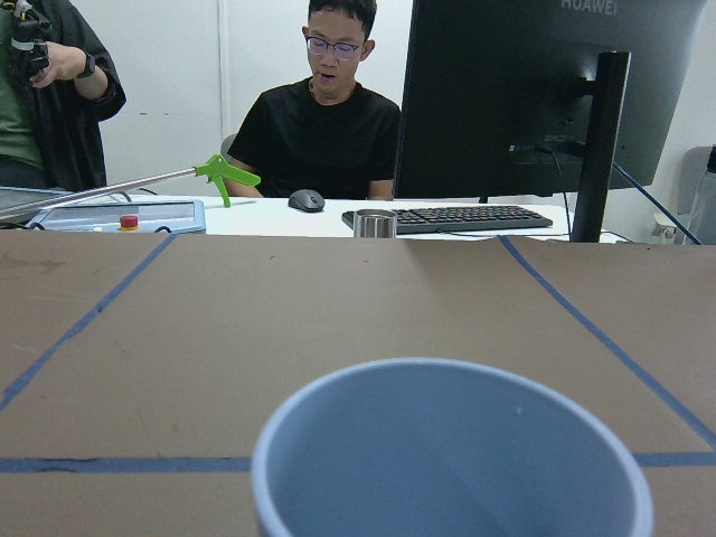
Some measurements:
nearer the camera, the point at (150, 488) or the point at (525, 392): The point at (525, 392).
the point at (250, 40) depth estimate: 2336 mm.
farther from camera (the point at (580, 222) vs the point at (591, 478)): The point at (580, 222).
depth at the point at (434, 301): 461 mm.
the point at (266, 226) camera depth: 1063 mm.
